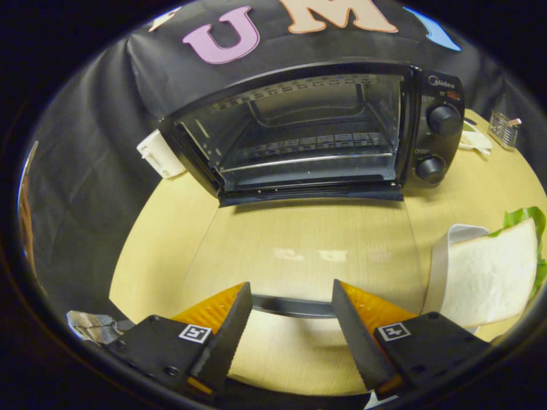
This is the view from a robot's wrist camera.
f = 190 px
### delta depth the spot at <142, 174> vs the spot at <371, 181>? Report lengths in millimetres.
455 mm

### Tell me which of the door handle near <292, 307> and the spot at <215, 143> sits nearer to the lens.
the door handle near <292, 307>

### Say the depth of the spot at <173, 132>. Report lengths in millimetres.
194 mm

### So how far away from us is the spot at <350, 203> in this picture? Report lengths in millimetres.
248 mm

